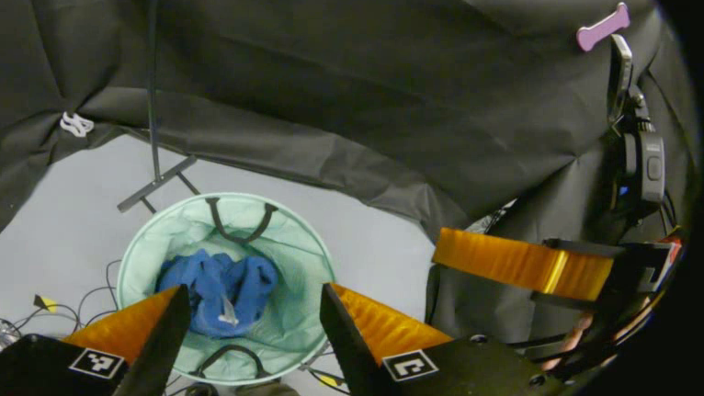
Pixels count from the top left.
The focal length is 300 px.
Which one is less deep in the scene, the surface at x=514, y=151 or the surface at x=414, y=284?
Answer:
the surface at x=514, y=151
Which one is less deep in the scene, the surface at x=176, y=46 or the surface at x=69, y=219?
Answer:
the surface at x=176, y=46
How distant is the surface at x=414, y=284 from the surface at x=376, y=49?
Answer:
0.953 m
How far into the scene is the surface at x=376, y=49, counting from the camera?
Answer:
0.536 m
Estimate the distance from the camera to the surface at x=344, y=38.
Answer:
0.509 m
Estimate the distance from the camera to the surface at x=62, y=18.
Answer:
0.313 m
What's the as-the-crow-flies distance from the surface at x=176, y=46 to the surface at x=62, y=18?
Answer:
0.376 m
